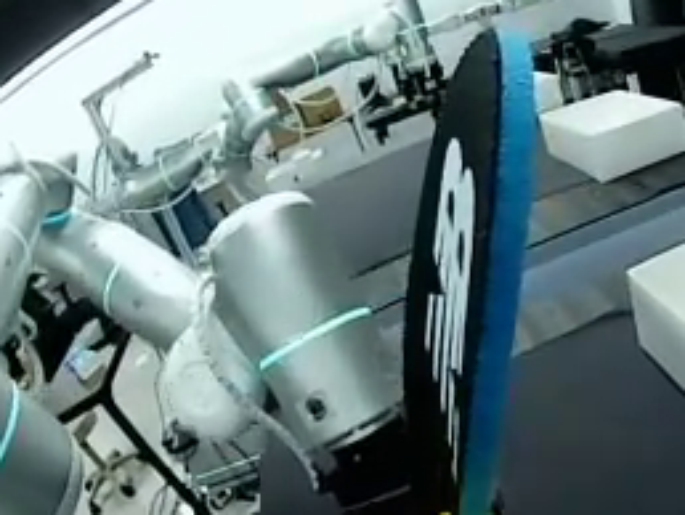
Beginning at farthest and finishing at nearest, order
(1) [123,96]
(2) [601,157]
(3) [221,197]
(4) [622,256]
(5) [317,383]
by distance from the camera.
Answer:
(1) [123,96], (3) [221,197], (2) [601,157], (4) [622,256], (5) [317,383]

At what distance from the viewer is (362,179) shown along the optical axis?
235.0 centimetres

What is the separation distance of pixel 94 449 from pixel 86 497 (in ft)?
1.02

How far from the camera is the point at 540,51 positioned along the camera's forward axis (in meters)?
3.89

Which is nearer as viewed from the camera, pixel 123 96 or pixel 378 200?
pixel 378 200

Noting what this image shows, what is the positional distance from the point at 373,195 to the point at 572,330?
1.28 meters

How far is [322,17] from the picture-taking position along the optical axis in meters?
4.36

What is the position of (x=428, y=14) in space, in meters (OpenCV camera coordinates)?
(0.631, -2.046, 4.331)

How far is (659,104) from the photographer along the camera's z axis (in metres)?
1.34

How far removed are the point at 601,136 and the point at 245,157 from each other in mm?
1008

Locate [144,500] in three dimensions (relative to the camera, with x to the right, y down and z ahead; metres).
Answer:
(-0.998, 1.104, 2.372)

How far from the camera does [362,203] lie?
2041mm

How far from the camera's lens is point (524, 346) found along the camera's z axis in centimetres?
91.2

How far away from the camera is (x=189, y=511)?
214.2 centimetres

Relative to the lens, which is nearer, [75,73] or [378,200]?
[378,200]

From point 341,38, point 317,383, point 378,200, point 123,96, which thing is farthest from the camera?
point 123,96

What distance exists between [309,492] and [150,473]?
6.772 feet

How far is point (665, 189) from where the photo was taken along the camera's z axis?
47.21 inches

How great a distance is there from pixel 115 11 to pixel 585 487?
4.89 meters

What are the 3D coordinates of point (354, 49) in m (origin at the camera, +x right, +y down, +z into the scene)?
(0.013, -0.589, 1.509)

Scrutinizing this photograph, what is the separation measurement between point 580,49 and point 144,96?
355.0 centimetres

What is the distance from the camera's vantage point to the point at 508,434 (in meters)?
0.75

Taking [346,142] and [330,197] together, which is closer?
[330,197]
